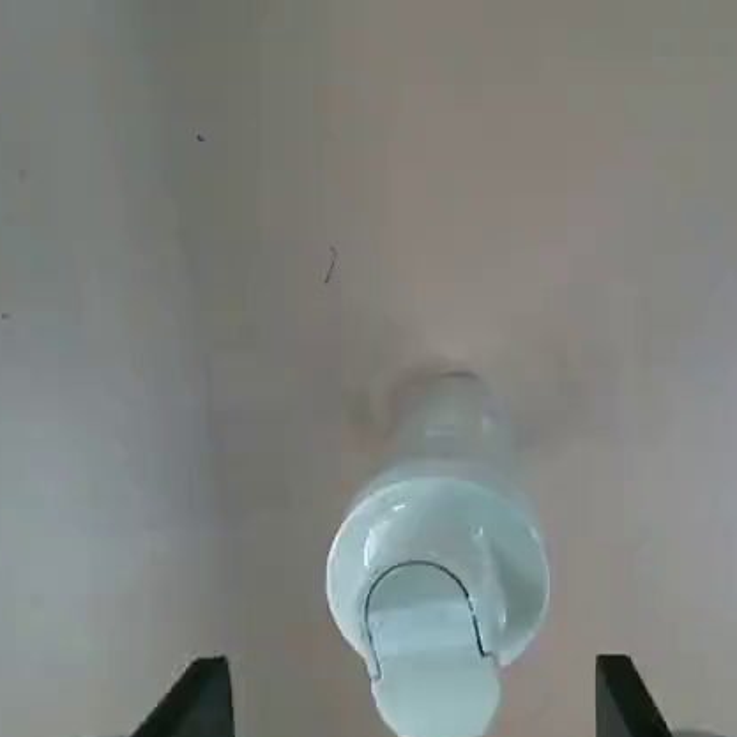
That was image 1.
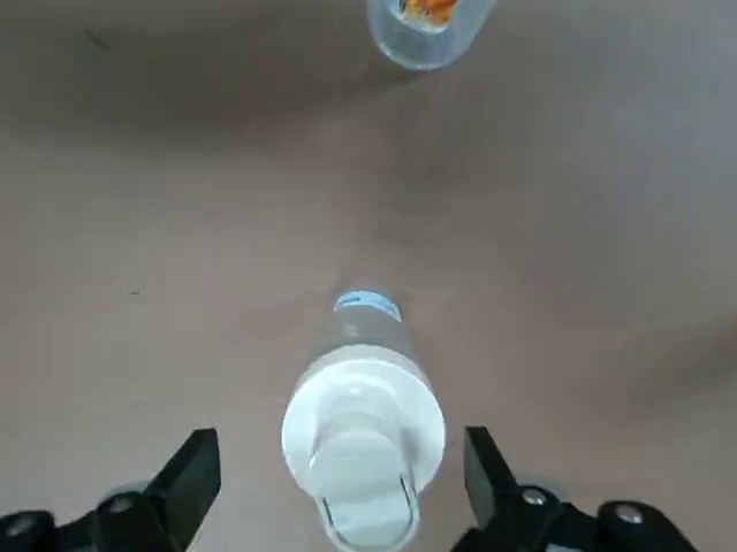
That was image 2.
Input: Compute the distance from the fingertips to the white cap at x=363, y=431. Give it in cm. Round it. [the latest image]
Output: 4 cm
